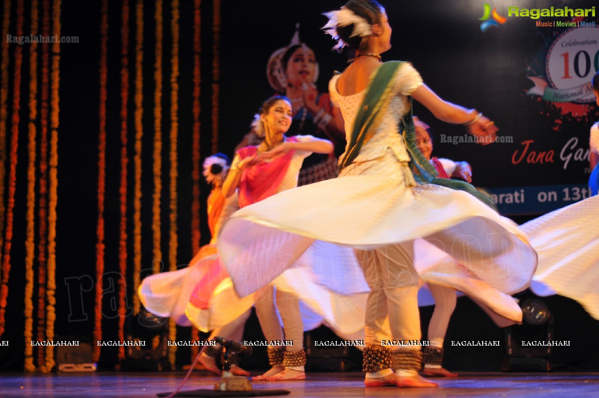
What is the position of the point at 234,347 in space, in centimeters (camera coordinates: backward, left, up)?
(-254, 23, -53)

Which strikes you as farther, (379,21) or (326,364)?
(326,364)

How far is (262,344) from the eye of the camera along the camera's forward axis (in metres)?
5.63

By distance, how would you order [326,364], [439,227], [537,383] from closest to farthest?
[439,227] < [537,383] < [326,364]

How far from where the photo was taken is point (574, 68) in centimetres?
520

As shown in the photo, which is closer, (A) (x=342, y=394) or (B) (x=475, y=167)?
(A) (x=342, y=394)

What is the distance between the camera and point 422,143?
4.42 meters

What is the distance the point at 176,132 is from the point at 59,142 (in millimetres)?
1024

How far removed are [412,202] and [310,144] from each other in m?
1.46

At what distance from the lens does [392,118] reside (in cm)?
277

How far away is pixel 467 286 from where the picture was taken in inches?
143

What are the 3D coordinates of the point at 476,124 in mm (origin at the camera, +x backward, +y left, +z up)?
(-2617, -653, 276)

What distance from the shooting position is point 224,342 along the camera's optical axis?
98.6 inches

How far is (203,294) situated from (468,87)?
251cm

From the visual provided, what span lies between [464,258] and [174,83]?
3.98m

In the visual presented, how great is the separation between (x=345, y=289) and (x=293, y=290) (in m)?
0.73

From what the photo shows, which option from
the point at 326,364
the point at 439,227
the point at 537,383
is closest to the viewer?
the point at 439,227

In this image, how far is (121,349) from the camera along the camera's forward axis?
584cm

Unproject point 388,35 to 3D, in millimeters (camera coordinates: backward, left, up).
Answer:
(-2926, -368, 672)

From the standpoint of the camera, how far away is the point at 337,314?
12.0 ft

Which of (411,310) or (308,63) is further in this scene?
(308,63)

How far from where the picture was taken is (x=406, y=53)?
18.0 ft

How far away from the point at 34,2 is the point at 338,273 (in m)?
4.46
